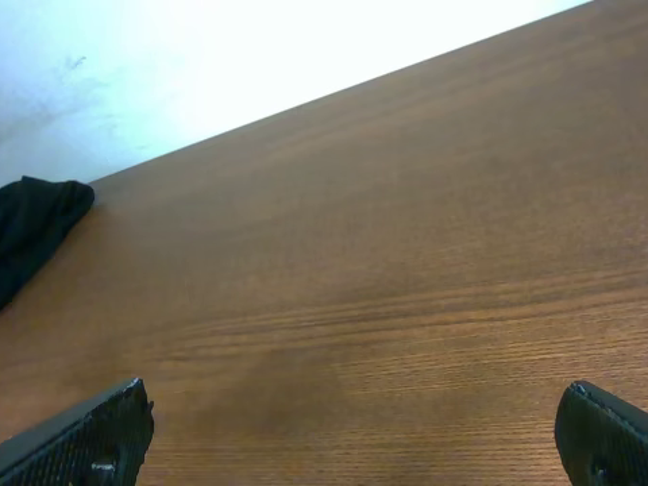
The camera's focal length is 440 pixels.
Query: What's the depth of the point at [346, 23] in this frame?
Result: around 0.546 meters
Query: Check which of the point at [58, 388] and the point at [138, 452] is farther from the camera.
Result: the point at [58, 388]
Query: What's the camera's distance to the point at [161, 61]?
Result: around 0.624 meters
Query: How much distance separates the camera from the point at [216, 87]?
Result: around 0.638 meters
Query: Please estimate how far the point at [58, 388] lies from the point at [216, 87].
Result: around 0.431 meters
